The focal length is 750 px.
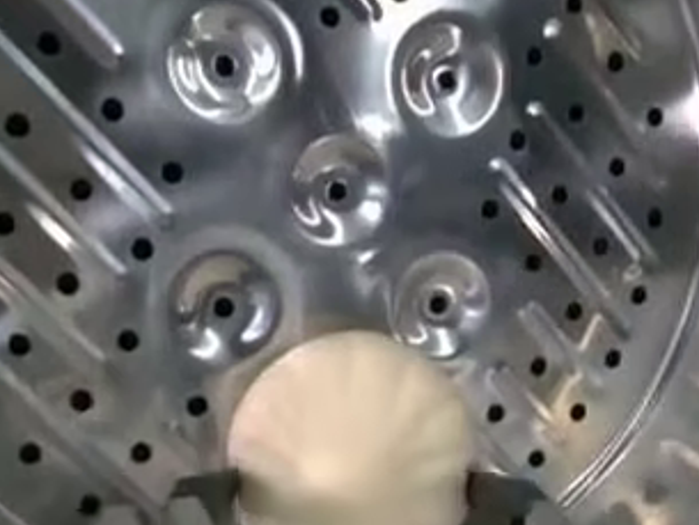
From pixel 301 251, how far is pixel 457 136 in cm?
6.4

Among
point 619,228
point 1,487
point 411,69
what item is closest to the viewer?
point 1,487

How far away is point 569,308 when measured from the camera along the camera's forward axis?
0.271 metres

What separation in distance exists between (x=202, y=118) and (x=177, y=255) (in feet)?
0.138

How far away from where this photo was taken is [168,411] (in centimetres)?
23.0

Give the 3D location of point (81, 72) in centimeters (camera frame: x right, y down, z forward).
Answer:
(-7.7, -5.4, 21.6)

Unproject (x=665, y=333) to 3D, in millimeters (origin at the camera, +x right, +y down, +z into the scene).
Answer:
(116, 26, 279)

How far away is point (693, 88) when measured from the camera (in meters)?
0.273

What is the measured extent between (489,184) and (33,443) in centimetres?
16.7

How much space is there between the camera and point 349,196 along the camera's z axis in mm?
242

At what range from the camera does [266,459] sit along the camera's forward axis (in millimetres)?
230

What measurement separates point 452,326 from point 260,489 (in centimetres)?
8.4

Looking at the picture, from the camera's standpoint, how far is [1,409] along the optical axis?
0.704 feet

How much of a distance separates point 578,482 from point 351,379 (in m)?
0.100

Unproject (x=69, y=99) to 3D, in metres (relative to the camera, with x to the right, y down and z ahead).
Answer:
(-0.080, -0.047, 0.215)

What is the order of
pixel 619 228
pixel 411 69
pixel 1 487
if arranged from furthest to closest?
pixel 619 228 > pixel 411 69 > pixel 1 487

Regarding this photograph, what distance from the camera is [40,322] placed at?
0.714 ft

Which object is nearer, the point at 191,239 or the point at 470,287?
the point at 191,239

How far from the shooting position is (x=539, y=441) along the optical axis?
0.886 feet

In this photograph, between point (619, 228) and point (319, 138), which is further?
point (619, 228)

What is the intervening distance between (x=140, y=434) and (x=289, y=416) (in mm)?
47

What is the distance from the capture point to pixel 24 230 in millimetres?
214

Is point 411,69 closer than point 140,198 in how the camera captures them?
No
